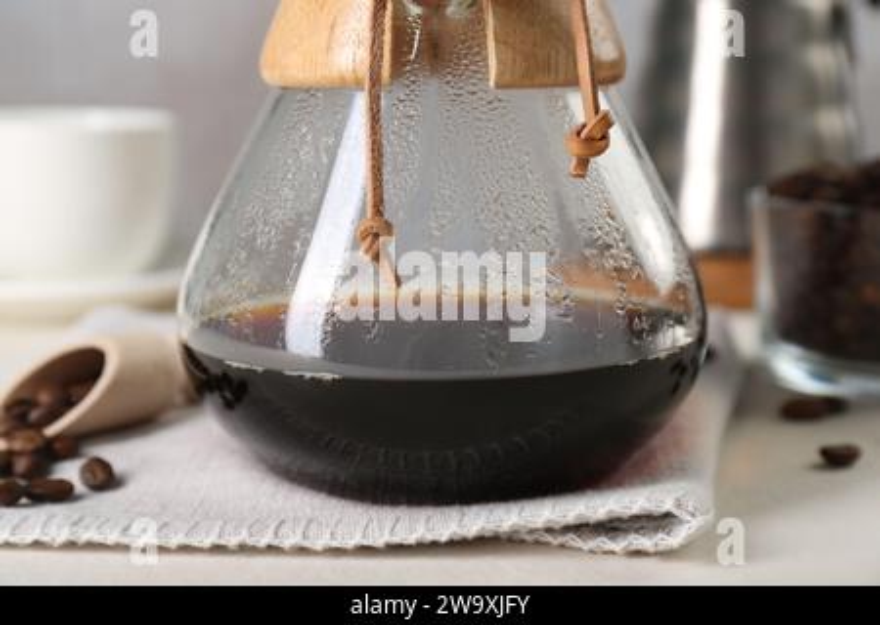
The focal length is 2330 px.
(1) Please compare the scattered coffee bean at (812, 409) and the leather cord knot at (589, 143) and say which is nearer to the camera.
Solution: leather cord knot
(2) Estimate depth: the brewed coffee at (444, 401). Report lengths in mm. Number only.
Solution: 559
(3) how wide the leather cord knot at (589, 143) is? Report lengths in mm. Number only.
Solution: 10
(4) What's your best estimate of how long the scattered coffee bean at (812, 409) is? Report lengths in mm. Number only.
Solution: 20
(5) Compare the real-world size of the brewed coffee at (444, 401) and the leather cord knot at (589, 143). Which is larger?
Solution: brewed coffee
